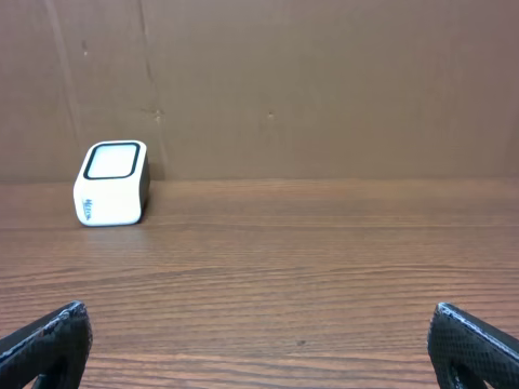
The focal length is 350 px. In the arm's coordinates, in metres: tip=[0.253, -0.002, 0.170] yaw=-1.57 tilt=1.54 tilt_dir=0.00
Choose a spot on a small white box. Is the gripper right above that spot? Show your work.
Small white box: pixel (112, 182)
Where the gripper would land: below the picture
Error right in the picture: about -0.205 m
Error up in the picture: about 0.371 m
Picture right, in the arm's axes = (cos(yaw), sin(yaw)) = (cos(-1.57), sin(-1.57)) = (0.001, -1.000)
Picture up, in the arm's axes = (-sin(yaw), cos(yaw)) = (1.000, 0.001)
Move = error right * picture right + error up * picture up = -0.205 * (0.001, -1.000) + 0.371 * (1.000, 0.001) = (0.371, 0.205) m
Goal = tip + move = (0.253, -0.002) + (0.371, 0.205) = (0.624, 0.203) m
Distance to move = sqrt(0.371^2 + 0.205^2) = 0.424 m
Lined up (within 0.02 m)? 0.424 >= 0.02, so no
